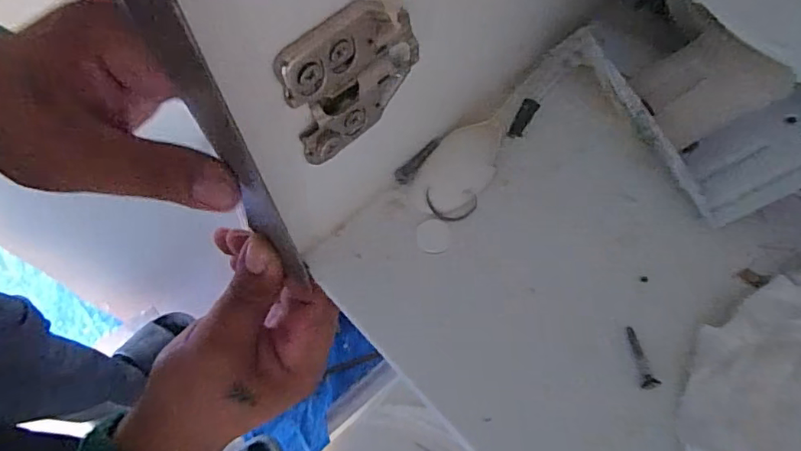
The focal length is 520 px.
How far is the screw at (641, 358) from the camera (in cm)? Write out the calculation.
Endpoints: (625, 328), (656, 387)
Physical size: about 2.6 cm
Size in the image = sqrt((656 - 625)^2 + (387 - 328)^2) = 67 px
Depth = focal length * physical size / size in the image = 520 * 2.6 / 67 = 20.2 cm
